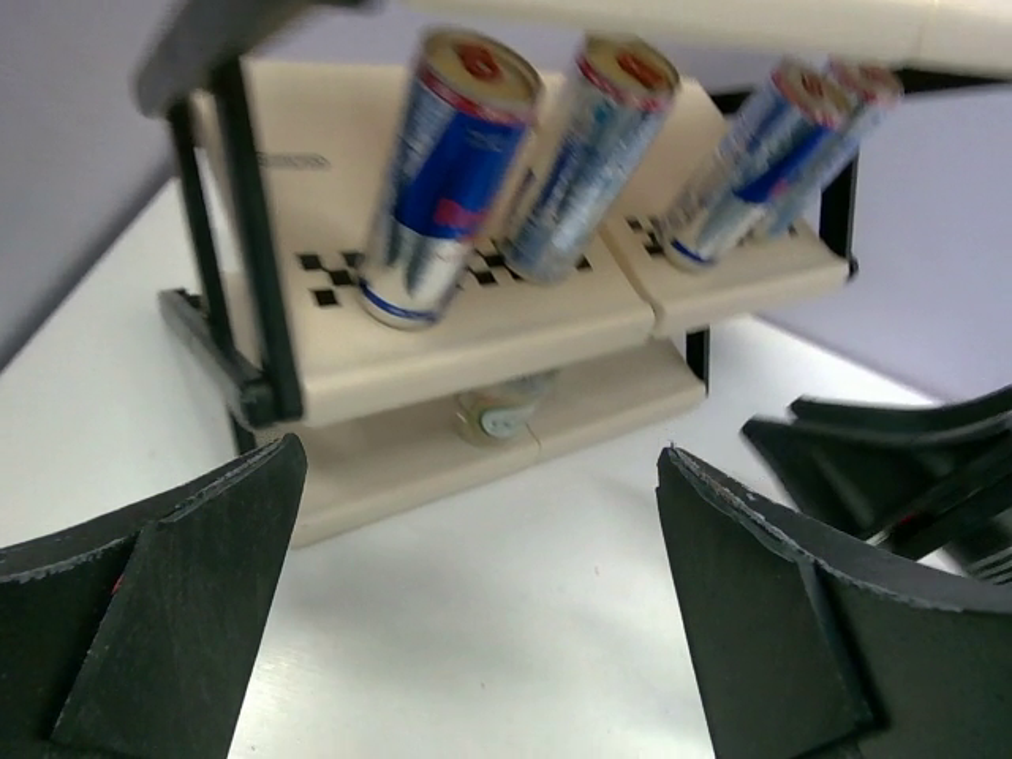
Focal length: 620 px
### camera to the can seen at 472,90 distance pls
A rough figure will do.
215 mm

### gripper aperture needed for the can seen at 472,90? A rough figure will do.
43 mm

### Estimate the actual length of the can seen at 472,90. A rough figure will do.
130 mm

